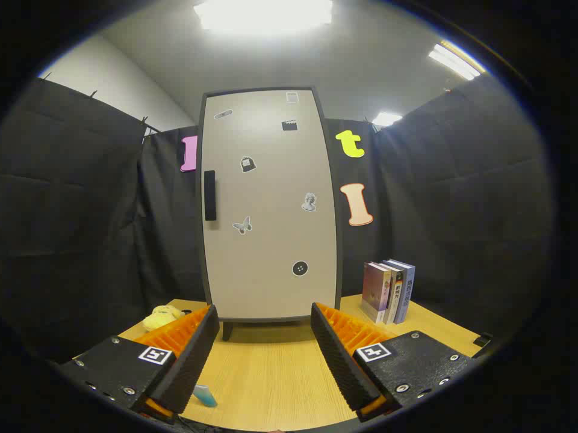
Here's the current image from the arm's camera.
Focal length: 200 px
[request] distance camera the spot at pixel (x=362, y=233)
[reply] 115.3 centimeters.
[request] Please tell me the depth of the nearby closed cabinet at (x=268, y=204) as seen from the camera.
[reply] 48.0 centimeters.
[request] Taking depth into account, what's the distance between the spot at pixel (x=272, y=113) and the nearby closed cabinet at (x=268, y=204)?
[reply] 31.0 centimeters.
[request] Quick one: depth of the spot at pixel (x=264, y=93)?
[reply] 50.5 centimeters.
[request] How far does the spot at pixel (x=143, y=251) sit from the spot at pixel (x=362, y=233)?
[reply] 132.9 centimeters.
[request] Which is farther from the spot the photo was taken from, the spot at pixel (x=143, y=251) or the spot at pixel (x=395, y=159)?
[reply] The spot at pixel (x=395, y=159).
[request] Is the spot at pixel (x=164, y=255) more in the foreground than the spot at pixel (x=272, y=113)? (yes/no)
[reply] No.
